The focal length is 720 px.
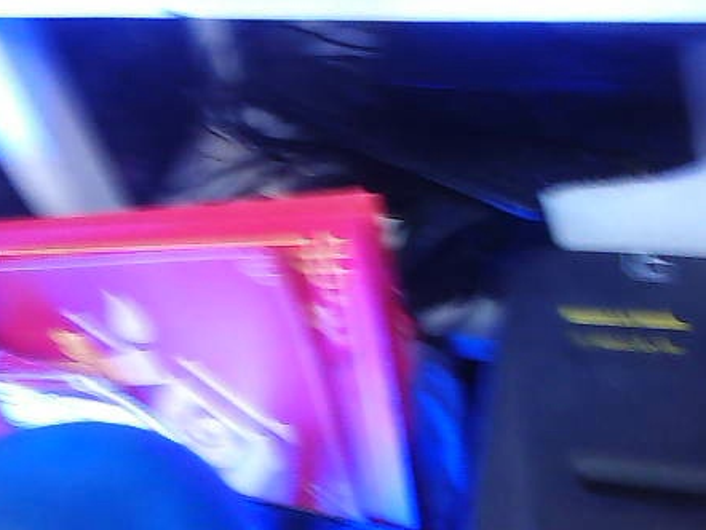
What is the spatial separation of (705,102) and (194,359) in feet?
1.522

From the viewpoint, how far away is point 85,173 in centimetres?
61.3

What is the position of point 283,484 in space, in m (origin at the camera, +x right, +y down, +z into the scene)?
(-0.051, 0.163, 0.544)

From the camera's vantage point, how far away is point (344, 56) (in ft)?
2.621

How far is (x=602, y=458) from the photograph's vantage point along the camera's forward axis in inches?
14.32

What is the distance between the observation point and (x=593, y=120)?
0.657 meters

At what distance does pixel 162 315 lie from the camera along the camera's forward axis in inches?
19.80

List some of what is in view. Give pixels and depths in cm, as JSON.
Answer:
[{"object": "pink patterned box", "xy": [184, 342], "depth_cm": 50.8}]

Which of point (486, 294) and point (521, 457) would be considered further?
point (486, 294)

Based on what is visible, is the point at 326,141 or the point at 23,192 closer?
the point at 23,192

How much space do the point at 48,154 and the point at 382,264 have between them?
0.279 m

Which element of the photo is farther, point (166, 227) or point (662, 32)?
point (662, 32)

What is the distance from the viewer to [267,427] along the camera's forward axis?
0.520m

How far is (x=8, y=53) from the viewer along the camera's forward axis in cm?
51.1

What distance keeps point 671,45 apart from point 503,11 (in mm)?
303

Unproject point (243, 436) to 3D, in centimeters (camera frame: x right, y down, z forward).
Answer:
(-7.9, 12.5, 53.2)

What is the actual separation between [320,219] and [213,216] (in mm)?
76

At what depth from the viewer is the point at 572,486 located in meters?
0.357
